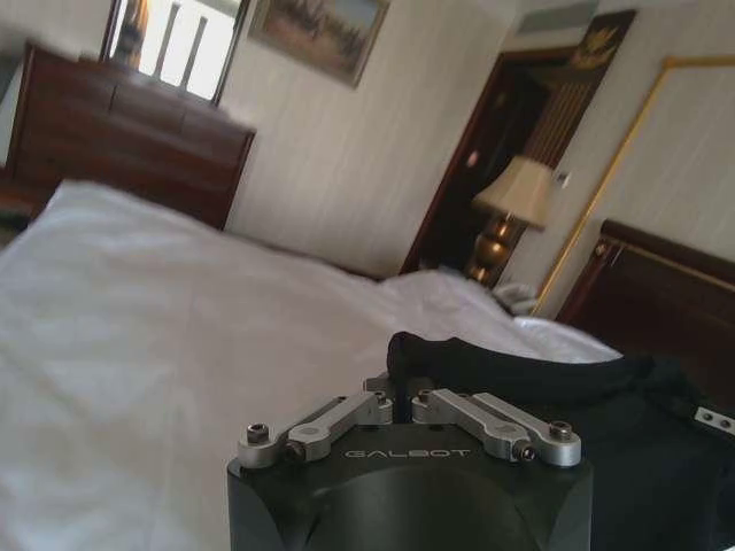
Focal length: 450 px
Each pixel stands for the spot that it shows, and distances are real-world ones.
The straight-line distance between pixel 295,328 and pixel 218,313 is 17.3 cm.
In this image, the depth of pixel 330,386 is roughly 84.8 cm.
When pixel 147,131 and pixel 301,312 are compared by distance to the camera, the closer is pixel 301,312.
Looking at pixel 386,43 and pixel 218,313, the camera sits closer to pixel 218,313.
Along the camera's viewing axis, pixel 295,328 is 100.7 cm out.
